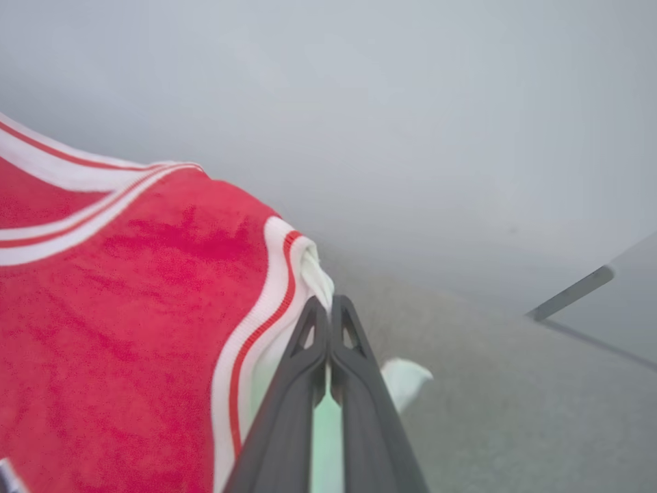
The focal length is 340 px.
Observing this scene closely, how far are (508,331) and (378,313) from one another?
0.363 feet

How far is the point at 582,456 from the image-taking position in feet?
0.744

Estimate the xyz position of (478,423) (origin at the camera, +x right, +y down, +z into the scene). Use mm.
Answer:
(100, 118, 224)

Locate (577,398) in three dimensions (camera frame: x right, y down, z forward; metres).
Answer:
(0.187, 0.115, 0.251)

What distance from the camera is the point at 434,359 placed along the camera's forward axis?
245 mm

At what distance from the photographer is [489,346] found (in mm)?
261

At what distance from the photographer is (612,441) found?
0.781 ft

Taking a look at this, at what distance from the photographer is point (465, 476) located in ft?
0.667

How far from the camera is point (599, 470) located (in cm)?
22.4

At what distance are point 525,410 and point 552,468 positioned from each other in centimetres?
3.7

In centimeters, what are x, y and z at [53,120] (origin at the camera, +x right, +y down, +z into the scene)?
(-32.9, -15.1, 38.7)

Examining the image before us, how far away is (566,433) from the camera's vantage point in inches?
9.20

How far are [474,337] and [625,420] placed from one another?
0.423 ft

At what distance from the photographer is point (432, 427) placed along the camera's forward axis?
0.216m

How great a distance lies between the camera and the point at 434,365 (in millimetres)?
242
